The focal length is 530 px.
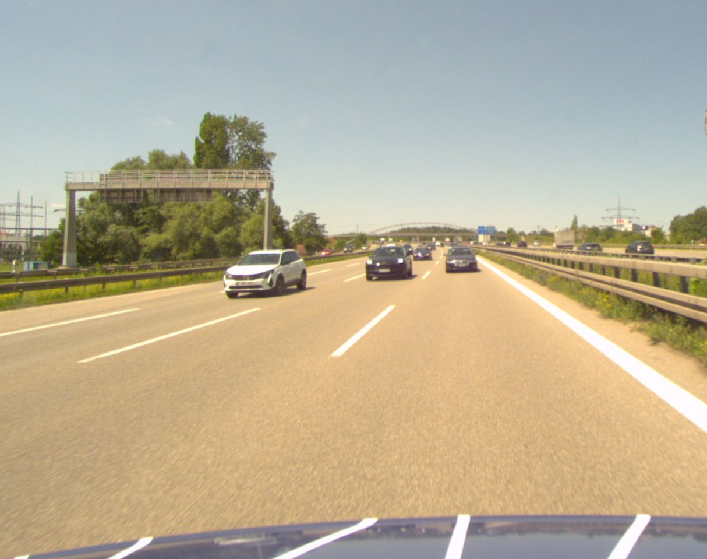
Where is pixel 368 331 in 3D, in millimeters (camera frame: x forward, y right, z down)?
(10759, 404, 1038)

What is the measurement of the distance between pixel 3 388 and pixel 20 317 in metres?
10.2

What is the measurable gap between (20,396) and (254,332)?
4.54m

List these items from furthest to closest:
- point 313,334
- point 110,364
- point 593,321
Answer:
point 313,334 > point 593,321 > point 110,364

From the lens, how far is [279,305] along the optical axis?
1718cm

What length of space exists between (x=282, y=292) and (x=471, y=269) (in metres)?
12.6

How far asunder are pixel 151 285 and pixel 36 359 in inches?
676

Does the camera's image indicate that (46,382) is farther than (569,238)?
No

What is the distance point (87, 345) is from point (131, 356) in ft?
6.26

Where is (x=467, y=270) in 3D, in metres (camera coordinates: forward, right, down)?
(28.72, 6.46, -0.46)

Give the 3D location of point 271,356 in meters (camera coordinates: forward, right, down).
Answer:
(9.02, -1.18, 1.21)

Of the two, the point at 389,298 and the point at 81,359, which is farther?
the point at 389,298

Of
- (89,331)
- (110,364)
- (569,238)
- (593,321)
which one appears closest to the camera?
(110,364)

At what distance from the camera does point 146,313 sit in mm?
17040

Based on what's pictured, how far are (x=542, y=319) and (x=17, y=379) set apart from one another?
8814mm

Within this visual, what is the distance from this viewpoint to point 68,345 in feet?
37.9

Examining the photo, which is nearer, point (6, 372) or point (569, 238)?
point (6, 372)

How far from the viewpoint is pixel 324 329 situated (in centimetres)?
1149

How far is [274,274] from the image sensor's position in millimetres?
19303

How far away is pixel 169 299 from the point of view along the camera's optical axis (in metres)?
21.4

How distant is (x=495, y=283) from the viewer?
20.5 m

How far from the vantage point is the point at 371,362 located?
7949 mm

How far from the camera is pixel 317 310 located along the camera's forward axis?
48.9 ft
